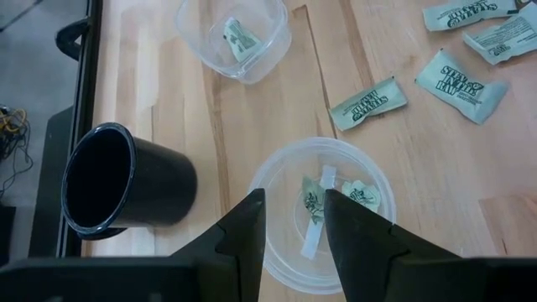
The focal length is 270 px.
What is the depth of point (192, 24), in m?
0.366
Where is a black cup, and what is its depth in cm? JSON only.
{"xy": [129, 184], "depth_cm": 22.1}
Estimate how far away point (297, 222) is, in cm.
24.1
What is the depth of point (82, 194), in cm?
26.8
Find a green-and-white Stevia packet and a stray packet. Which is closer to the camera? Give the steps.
Green-and-white Stevia packet: at (472, 96), depth ≈ 20.3 cm
Stray packet: at (383, 97), depth ≈ 23.4 cm
Compare the depths: 20.3 < 23.4
Answer: green-and-white Stevia packet
